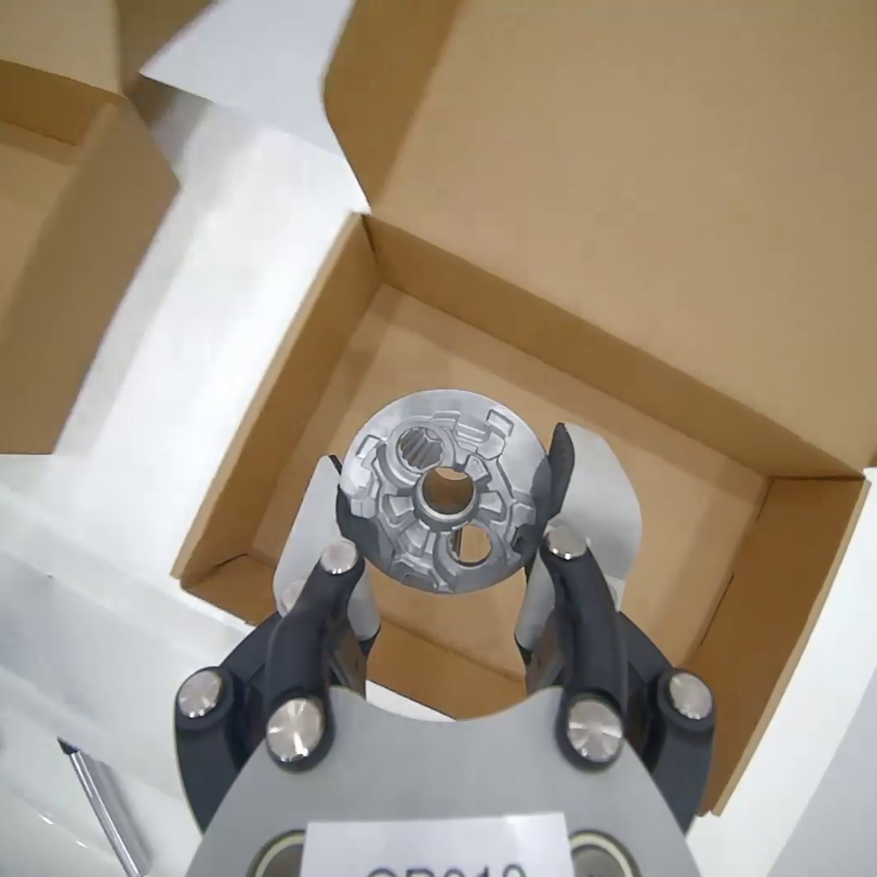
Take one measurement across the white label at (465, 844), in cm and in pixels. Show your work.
True span ≈ 3.2 cm
Endpoints: (304, 844), (569, 844)
Span in the image = 569 - 304 = 265 px
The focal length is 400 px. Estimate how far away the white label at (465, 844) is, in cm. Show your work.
Depth = focal length * true span / span in the image = 400 * 3.2 / 265 = 4.8 cm
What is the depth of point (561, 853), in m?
0.046
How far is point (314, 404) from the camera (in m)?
0.249
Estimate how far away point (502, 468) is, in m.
0.115
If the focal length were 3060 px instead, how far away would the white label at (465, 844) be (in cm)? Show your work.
Depth = focal length * true span / span in the image = 3060 * 3.2 / 265 = 37.0 cm
